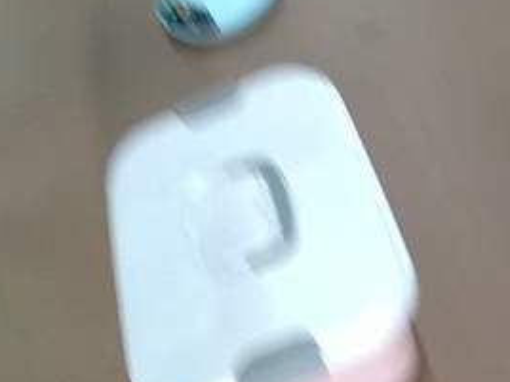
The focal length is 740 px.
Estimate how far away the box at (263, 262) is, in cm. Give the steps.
Actual size ≈ 23.5 cm
Edge pixels: (121, 322), (389, 209)
Size in pixels = √((389 - 121)² + (322 - 209)²) = 291 px
Depth = focal length × actual size / size in pixels = 740 × 23.5 / 291 = 59.8 cm
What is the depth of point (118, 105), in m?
1.035
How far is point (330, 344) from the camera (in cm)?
54.0
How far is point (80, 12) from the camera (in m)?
1.200
